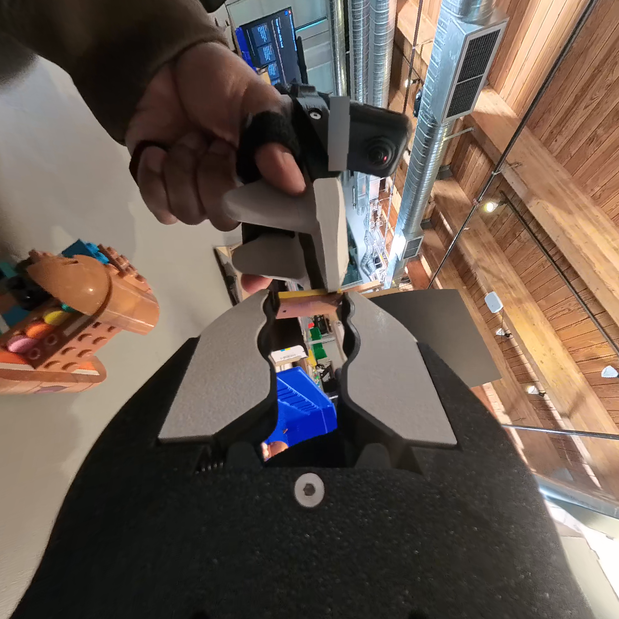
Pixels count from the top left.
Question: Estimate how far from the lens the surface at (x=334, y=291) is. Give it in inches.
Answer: about 5.0 in

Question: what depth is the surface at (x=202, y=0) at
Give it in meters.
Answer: about 3.055 m

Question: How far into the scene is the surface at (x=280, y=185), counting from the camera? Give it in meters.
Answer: about 0.128 m

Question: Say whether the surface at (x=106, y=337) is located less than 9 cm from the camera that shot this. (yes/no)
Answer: no

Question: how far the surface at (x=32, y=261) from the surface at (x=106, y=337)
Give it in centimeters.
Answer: about 4.1 cm

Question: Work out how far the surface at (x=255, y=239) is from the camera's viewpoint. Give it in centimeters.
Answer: about 17.5 cm

